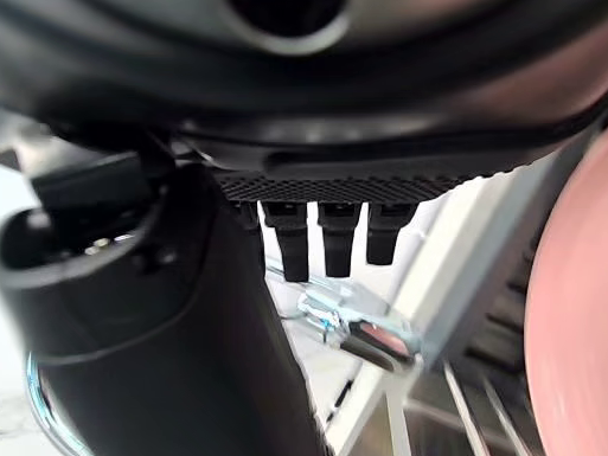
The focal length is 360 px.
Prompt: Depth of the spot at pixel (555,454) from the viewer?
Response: 172 millimetres.

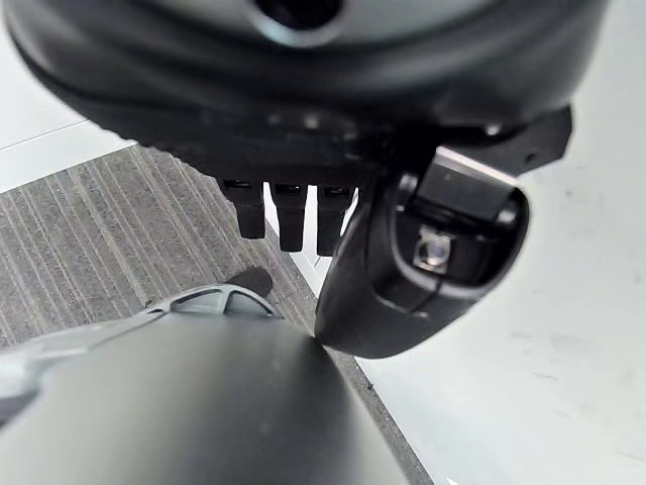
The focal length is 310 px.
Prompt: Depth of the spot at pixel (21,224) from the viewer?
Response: 555 millimetres.

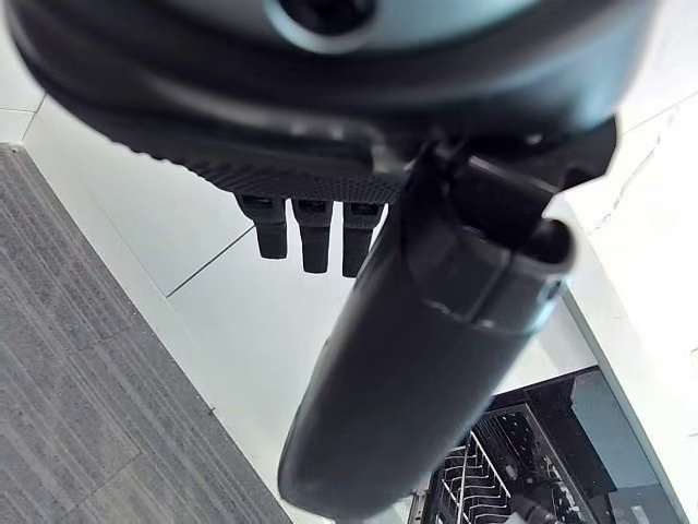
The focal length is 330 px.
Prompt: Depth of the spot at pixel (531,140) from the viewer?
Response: 52 millimetres.

